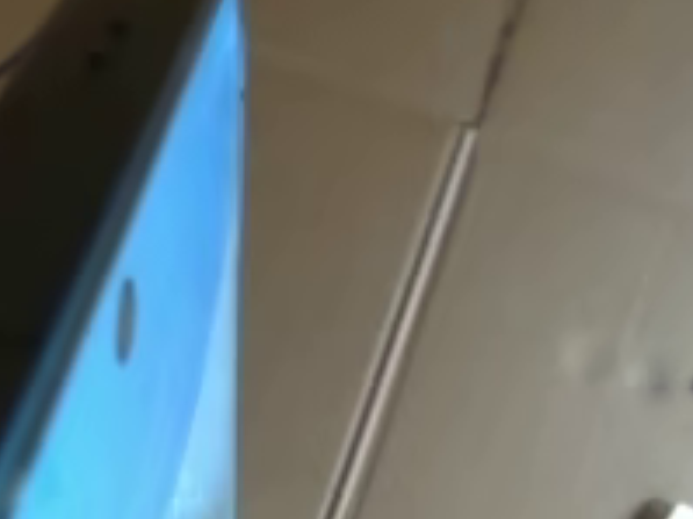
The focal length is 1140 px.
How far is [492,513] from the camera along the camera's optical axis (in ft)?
3.323

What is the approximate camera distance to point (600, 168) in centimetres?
102.1

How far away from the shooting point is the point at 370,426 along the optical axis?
99.2 cm

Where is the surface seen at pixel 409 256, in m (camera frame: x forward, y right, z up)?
(0.993, 0.050, 0.003)

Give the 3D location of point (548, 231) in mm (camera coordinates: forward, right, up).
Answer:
(1014, 171, 25)

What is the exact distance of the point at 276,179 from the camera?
971mm

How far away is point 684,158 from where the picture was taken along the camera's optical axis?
103.4 cm

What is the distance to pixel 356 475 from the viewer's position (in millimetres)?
991

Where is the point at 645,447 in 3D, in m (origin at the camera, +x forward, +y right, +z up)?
(1.035, 0.257, -0.164)

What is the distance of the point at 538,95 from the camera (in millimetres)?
1009

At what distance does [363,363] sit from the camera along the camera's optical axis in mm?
989

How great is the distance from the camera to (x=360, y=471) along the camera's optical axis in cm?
99.1
